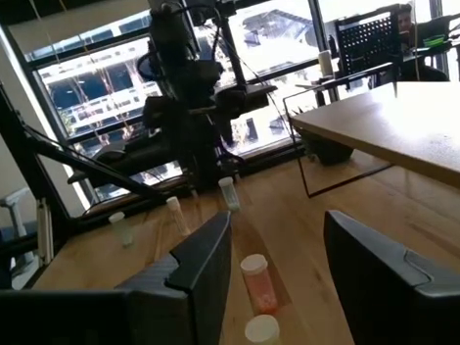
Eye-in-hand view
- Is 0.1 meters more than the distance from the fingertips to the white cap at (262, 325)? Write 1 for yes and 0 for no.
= 0
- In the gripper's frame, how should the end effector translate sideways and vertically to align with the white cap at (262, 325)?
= left: 0.004 meters, down: 0.142 meters
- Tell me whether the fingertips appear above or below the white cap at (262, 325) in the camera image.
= above
